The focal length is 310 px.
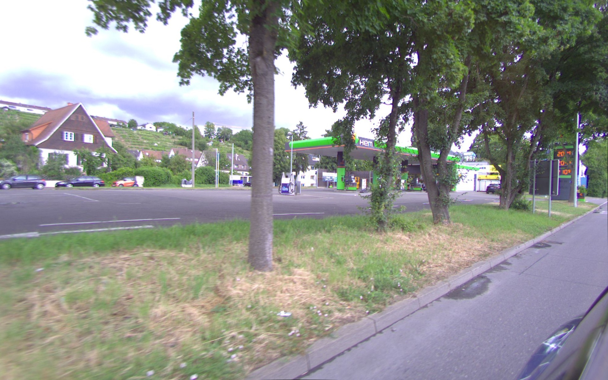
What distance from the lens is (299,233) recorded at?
6.49 metres

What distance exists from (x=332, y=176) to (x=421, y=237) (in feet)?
175

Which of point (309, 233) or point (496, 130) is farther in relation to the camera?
point (496, 130)

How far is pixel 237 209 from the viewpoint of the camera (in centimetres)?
1148

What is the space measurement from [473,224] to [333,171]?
51.8 m

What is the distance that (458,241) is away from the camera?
7079mm

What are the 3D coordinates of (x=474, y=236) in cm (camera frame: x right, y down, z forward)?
(468, 130, 840)

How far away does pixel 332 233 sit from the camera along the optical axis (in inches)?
258

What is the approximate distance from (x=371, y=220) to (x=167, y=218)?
5411 mm

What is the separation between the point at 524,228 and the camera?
972cm

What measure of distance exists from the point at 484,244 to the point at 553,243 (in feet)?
10.5

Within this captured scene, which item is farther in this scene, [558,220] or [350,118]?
[558,220]

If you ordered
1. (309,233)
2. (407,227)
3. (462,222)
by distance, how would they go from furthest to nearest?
(462,222) > (407,227) > (309,233)

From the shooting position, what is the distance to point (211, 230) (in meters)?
5.69

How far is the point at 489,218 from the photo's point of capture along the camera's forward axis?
10896 millimetres

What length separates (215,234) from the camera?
5.49 meters

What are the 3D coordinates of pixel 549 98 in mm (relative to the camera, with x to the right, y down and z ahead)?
(10639, -3598, 13408)

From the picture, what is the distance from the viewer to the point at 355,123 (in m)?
8.36

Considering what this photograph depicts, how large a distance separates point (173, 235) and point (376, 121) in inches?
202

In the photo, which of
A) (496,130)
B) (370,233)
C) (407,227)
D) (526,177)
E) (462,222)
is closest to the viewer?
(370,233)

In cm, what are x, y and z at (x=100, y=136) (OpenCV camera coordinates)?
(-2838, -692, 4481)

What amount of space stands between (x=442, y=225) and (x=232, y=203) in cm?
870

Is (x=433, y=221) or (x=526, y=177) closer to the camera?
(x=433, y=221)
